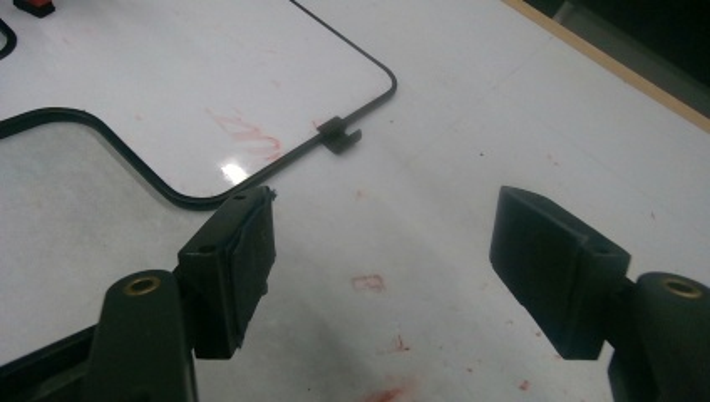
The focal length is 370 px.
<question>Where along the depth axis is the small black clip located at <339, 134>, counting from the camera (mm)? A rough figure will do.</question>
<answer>194 mm</answer>
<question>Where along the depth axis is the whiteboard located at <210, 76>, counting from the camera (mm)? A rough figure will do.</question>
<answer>195 mm</answer>
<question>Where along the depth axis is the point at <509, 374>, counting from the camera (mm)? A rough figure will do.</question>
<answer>149 mm</answer>
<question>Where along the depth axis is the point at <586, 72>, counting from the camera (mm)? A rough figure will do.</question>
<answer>335 mm</answer>
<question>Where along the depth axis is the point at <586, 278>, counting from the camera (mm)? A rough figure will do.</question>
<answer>69 mm</answer>
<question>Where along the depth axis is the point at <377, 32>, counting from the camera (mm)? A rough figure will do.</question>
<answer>274 mm</answer>
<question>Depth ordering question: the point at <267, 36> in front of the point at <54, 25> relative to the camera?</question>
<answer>no</answer>
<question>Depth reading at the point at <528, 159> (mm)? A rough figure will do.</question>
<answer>237 mm</answer>
